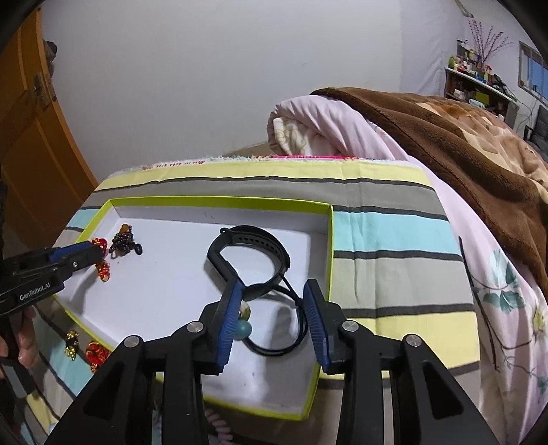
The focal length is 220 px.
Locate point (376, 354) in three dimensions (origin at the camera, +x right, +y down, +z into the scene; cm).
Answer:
(3.6, 4.5, 5.8)

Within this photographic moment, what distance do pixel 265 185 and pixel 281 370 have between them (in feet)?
0.62

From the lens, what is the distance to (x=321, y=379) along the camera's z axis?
0.11 metres

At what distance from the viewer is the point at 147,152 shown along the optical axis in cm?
105.3

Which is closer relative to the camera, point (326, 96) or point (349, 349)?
point (349, 349)

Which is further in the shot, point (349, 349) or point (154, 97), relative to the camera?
point (154, 97)

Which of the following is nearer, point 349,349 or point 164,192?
point 349,349

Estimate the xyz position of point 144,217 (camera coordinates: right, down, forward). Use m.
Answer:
(-0.159, -0.007, 0.232)

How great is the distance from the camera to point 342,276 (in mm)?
156

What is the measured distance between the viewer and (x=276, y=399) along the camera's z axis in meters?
0.10

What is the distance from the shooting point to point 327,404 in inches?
3.66

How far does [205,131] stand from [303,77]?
2.080 ft

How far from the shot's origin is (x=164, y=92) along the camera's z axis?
86.2cm

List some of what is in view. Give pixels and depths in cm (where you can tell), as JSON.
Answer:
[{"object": "black wristband", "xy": [249, 254], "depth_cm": 17.8}, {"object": "teal bead", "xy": [246, 328], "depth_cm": 12.5}, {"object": "red charm", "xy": [96, 354]}, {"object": "gold charm", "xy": [72, 344]}]

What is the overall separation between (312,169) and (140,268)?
8.75 inches

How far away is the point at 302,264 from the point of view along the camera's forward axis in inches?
6.54

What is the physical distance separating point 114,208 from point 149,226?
2.96 inches

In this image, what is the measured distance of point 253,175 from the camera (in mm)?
261
